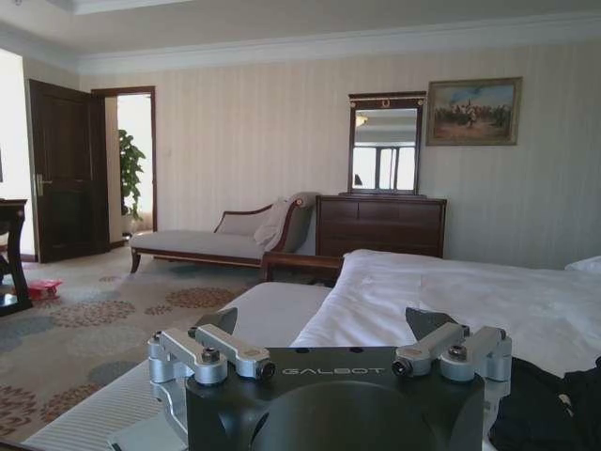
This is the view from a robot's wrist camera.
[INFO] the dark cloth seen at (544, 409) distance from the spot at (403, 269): 106 centimetres
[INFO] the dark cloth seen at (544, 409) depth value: 49 centimetres
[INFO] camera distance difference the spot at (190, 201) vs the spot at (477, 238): 82 centimetres
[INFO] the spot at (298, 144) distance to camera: 396 centimetres
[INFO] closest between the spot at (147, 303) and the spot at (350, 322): the spot at (350, 322)
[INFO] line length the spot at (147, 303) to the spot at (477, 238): 304 centimetres
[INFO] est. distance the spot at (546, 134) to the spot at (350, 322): 334 centimetres
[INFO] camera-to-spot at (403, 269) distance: 155 centimetres
